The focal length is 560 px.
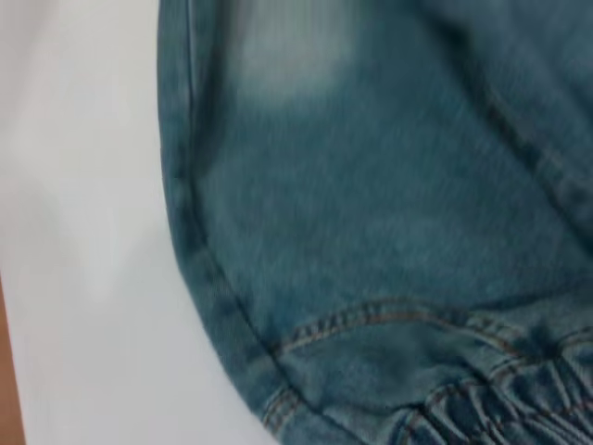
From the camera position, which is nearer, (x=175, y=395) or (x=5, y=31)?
(x=175, y=395)

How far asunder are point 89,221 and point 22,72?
0.454 ft

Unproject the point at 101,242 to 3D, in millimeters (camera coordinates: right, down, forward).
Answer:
(-120, 11, 336)

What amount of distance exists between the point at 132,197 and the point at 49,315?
0.282 feet

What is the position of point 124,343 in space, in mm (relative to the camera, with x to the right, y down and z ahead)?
(-99, 66, 314)

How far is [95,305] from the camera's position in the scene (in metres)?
0.33

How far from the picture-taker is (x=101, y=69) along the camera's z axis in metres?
0.38

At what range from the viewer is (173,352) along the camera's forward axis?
0.30 m

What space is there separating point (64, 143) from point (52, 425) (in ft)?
0.57

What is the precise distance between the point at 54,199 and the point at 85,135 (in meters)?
0.04

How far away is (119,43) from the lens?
1.255 feet

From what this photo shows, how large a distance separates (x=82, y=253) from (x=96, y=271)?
0.02 meters

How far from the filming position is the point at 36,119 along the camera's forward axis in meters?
0.38

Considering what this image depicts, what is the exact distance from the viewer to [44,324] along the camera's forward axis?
33.4 centimetres

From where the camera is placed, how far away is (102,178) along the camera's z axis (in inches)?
13.75

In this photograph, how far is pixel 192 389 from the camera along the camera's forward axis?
293mm

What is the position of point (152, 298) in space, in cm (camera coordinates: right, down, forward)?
(-8.4, 4.2, 31.6)

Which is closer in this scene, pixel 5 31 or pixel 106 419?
pixel 106 419

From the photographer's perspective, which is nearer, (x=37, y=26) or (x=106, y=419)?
(x=106, y=419)

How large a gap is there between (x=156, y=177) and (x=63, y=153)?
77 mm

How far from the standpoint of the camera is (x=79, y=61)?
38.9 cm
